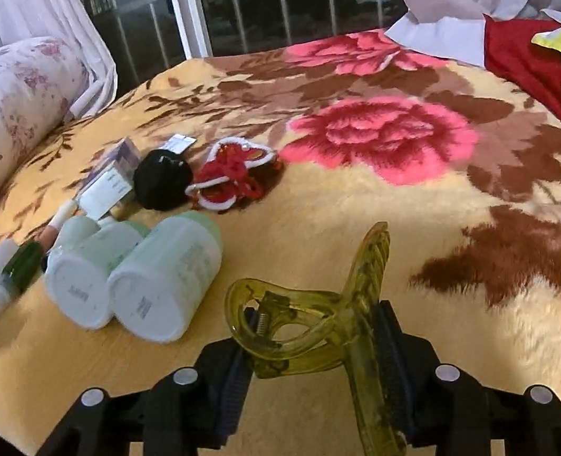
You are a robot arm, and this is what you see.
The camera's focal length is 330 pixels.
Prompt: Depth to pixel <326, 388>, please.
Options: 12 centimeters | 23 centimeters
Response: 12 centimeters

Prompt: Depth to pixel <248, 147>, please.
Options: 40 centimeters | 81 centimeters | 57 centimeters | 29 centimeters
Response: 29 centimeters

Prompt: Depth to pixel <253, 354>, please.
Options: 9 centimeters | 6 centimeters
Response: 9 centimeters

